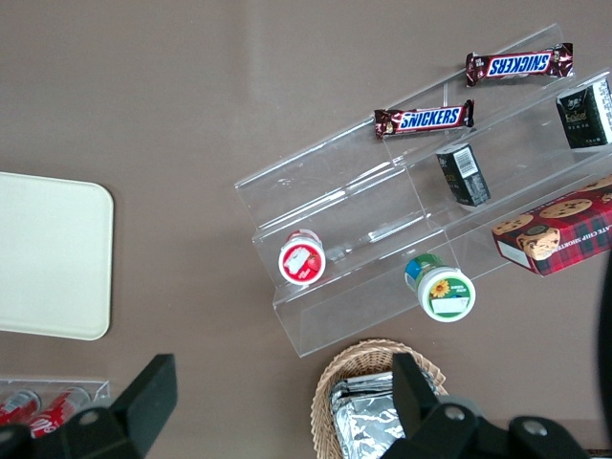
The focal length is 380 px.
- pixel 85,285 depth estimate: 607 millimeters
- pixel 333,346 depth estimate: 618 millimeters
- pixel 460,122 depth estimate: 500 millimeters
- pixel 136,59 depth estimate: 549 millimeters
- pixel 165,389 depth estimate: 130 millimeters
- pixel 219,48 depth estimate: 545 millimeters
